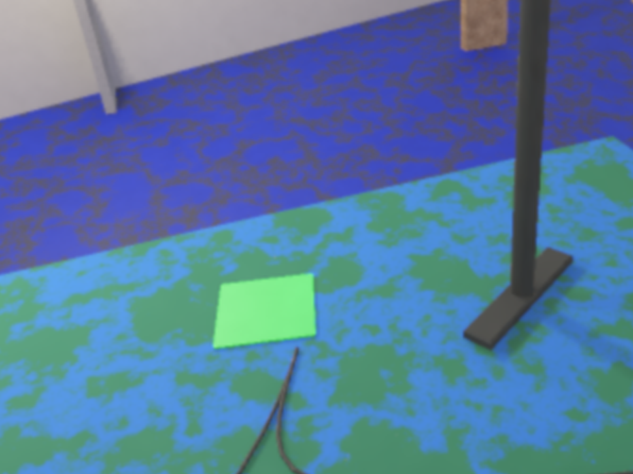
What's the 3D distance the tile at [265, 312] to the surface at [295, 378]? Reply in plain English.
approx 10 centimetres
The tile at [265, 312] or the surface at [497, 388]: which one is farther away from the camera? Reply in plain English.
The tile at [265, 312] is more distant.
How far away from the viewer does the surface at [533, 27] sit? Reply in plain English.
The surface at [533, 27] sits about 53 centimetres away.
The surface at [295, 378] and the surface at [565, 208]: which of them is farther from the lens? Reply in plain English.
Looks like the surface at [565, 208].
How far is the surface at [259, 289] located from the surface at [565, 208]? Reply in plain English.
The distance is about 36 centimetres.
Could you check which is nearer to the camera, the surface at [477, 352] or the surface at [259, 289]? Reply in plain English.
The closer one is the surface at [477, 352].
